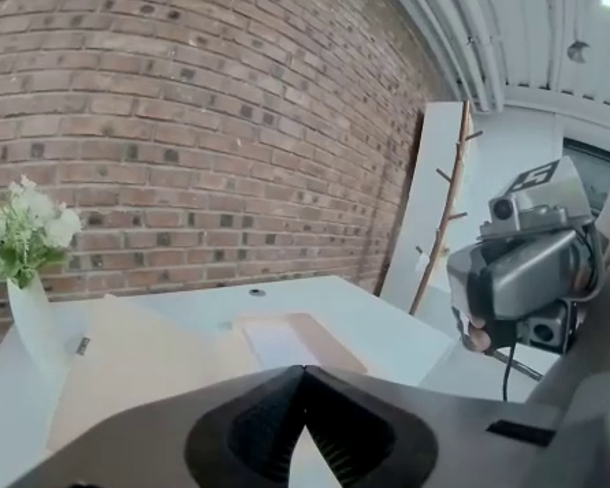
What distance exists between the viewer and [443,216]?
0.855 metres

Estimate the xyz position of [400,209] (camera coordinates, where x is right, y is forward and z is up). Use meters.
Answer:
(0.655, 1.361, 0.245)

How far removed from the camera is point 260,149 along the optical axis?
64.6 cm

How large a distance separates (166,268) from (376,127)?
3.680 feet

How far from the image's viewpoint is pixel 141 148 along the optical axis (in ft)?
1.407

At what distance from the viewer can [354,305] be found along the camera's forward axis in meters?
0.722

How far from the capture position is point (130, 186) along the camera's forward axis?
1.431ft

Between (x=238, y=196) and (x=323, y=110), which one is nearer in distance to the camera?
(x=238, y=196)

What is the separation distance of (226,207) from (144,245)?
268mm

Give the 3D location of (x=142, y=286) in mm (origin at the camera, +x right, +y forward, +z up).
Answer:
(-481, 511, -116)

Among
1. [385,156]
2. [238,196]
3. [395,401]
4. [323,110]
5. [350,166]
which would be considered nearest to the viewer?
[395,401]

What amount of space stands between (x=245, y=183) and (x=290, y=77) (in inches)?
16.40

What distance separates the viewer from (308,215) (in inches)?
33.59

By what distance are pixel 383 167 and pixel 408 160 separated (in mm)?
323

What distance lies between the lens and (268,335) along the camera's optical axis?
0.467 meters

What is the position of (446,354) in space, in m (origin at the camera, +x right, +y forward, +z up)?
(0.424, 0.491, -0.321)

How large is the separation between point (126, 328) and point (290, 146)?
708mm

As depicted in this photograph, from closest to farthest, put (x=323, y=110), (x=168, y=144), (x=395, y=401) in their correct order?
(x=395, y=401), (x=168, y=144), (x=323, y=110)

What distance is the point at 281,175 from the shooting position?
72.3cm

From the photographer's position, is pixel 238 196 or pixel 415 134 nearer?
pixel 238 196

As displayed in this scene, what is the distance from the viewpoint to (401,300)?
1246 millimetres

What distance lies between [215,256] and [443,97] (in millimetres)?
2186

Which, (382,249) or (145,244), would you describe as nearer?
(145,244)
